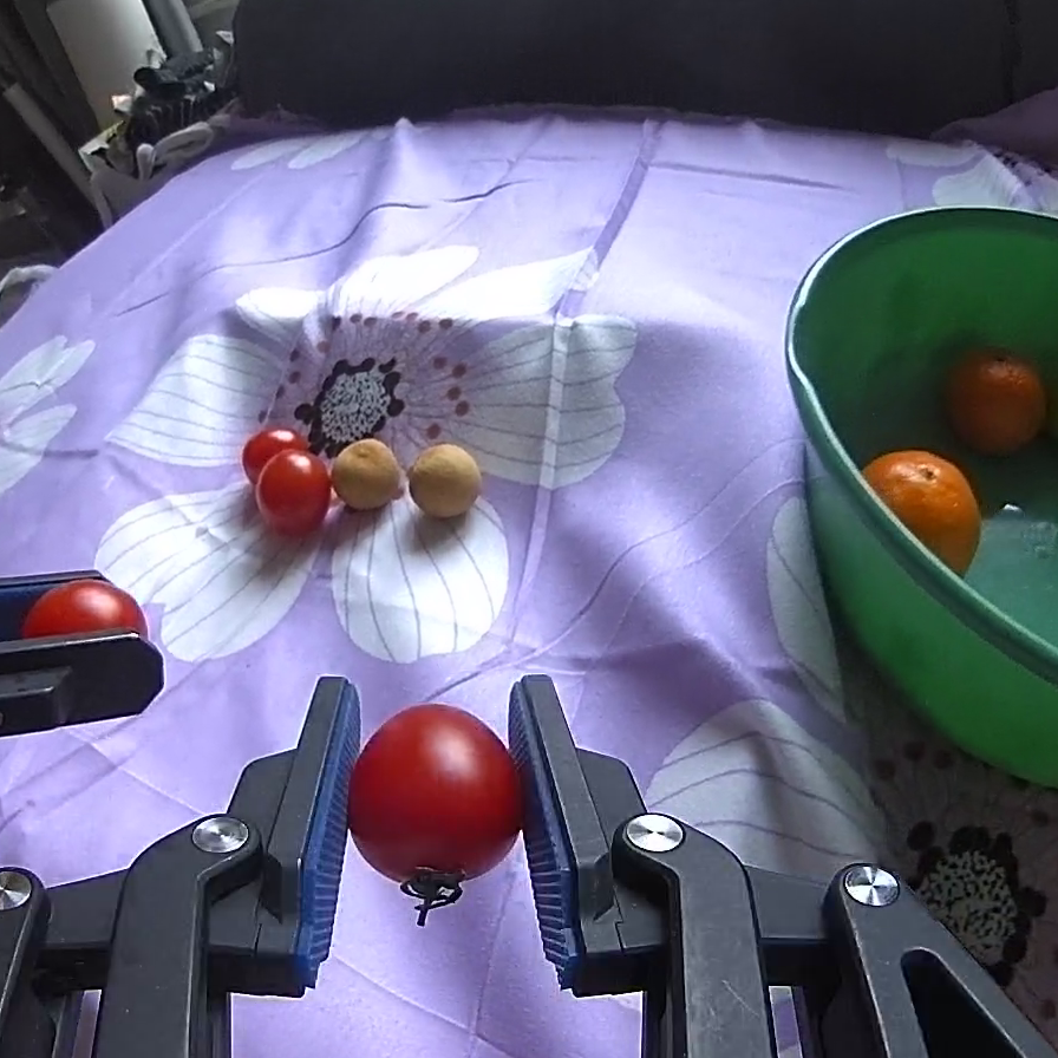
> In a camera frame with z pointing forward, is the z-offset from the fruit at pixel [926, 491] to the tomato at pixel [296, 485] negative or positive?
positive
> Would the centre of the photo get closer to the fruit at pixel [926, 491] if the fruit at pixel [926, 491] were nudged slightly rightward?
no
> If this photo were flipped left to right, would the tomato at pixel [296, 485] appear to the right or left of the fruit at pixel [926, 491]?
right
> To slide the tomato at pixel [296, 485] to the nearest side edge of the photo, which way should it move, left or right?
left
